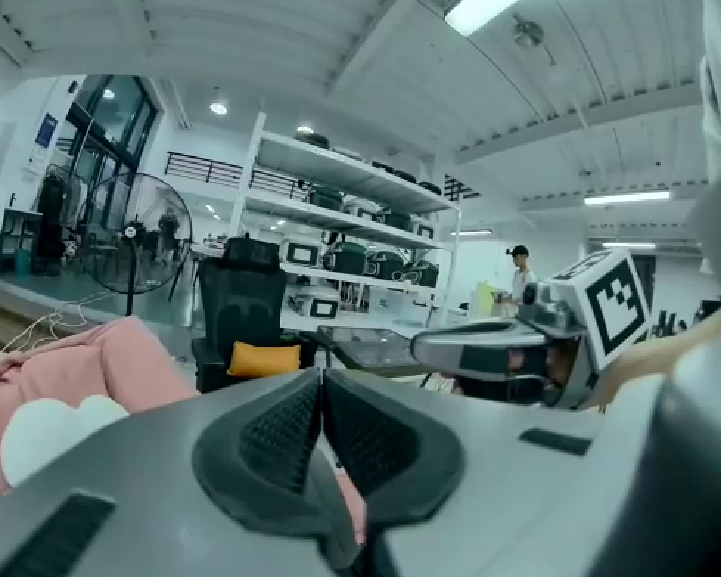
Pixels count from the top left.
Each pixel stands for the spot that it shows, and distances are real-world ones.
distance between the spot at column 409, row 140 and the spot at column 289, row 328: 2.42 m
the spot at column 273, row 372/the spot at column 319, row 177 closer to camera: the spot at column 273, row 372
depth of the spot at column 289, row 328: 1.45 m
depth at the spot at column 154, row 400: 0.32 m
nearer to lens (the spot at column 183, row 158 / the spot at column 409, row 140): the spot at column 409, row 140
